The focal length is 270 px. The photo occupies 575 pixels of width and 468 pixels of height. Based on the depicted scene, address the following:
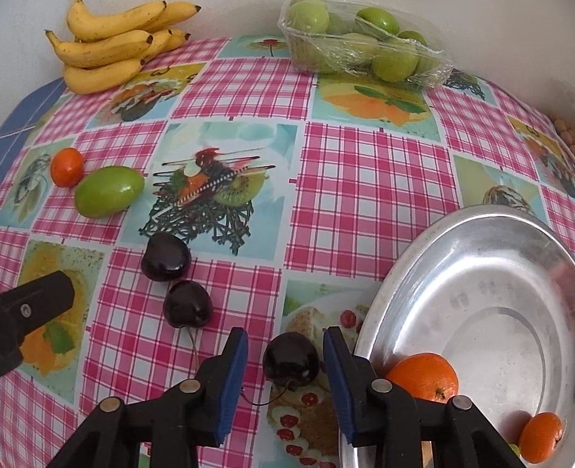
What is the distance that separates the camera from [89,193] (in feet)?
0.506

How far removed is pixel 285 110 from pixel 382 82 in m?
0.117

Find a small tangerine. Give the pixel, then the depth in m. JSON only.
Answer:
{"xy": [67, 167], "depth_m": 0.178}

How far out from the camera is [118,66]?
9.85 inches

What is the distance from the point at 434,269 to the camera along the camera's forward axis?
143 millimetres

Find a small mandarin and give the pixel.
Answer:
(541, 437)

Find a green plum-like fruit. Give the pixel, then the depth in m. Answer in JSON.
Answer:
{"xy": [110, 191], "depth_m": 0.158}

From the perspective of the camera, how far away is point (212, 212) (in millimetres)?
178

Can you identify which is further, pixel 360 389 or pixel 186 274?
pixel 186 274

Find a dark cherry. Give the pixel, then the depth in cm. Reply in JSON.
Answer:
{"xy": [290, 363], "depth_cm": 11.7}

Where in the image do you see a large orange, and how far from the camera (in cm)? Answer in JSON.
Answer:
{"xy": [423, 376], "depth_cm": 10.1}

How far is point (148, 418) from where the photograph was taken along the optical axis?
0.198 feet

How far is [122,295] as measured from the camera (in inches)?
6.01

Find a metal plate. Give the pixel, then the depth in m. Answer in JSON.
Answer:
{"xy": [501, 270], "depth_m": 0.152}

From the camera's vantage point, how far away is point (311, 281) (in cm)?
15.5

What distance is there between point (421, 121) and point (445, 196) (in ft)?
0.270

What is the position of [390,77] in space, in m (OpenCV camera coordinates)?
(0.105, -0.164, 0.233)

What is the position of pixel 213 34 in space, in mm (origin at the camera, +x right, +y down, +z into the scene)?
(-105, -297, 311)

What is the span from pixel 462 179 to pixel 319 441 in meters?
0.213

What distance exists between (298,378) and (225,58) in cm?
33.5

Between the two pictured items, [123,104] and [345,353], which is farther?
[123,104]

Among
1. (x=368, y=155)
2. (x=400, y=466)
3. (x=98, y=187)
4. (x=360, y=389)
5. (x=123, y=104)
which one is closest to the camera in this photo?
(x=400, y=466)

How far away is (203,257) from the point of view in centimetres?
16.3
